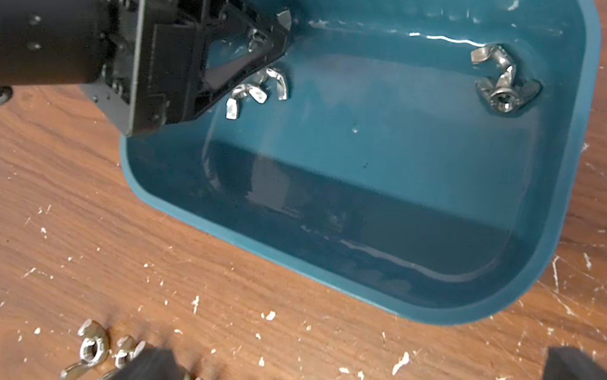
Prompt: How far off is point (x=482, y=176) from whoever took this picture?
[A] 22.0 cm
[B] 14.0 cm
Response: A

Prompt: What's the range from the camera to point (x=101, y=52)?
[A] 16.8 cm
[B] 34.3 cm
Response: A

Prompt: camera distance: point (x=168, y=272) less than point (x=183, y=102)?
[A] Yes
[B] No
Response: B

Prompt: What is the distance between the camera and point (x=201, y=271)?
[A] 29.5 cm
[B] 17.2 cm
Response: A

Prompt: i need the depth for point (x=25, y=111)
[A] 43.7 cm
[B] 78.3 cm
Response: A

